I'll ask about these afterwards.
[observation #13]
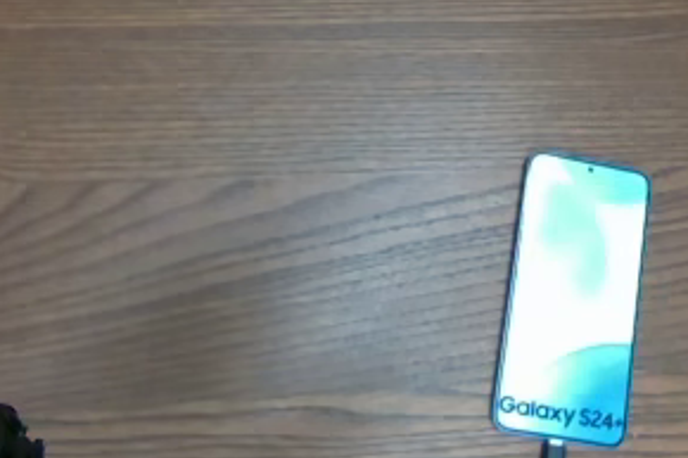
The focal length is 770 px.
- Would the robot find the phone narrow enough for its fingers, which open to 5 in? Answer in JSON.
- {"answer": true}
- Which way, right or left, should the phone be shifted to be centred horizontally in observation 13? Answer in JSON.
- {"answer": "left"}
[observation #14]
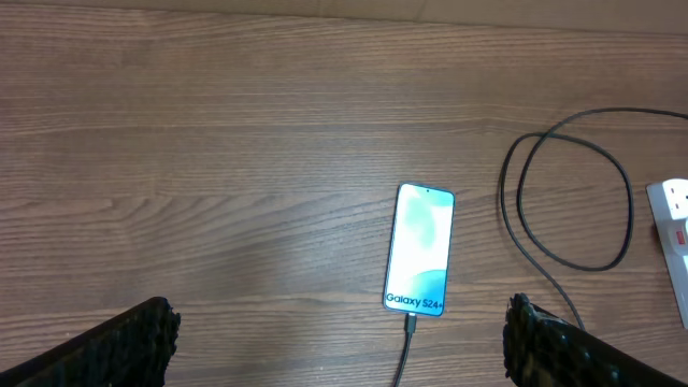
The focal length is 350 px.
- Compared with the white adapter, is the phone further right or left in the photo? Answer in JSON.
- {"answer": "left"}
